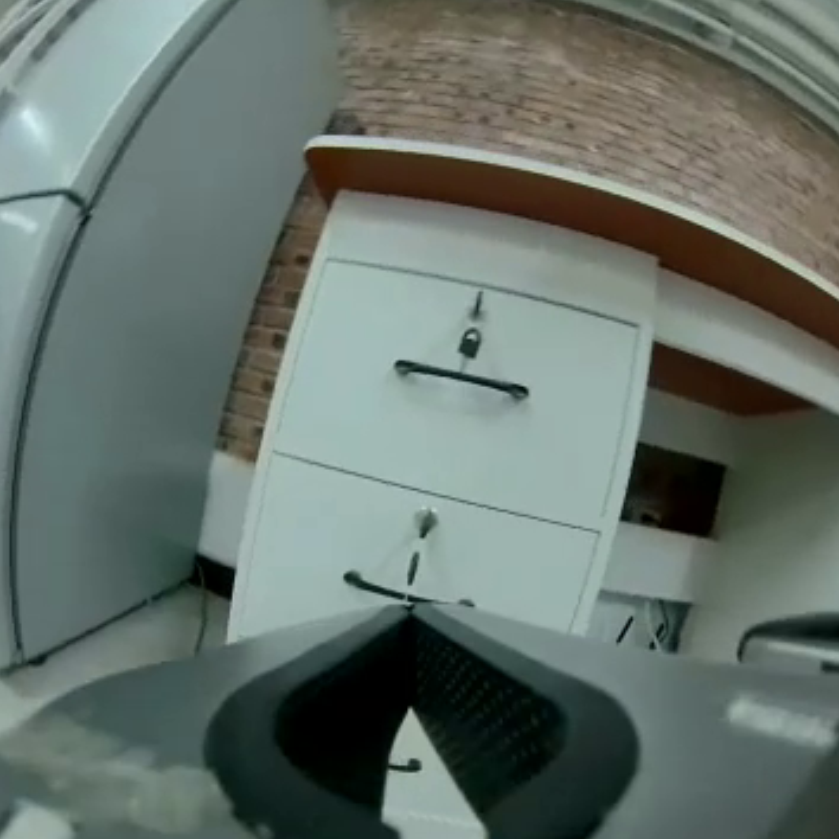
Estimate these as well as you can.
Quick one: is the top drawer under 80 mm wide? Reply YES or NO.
NO
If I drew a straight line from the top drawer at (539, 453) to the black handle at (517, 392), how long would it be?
55 mm
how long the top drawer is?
291 mm
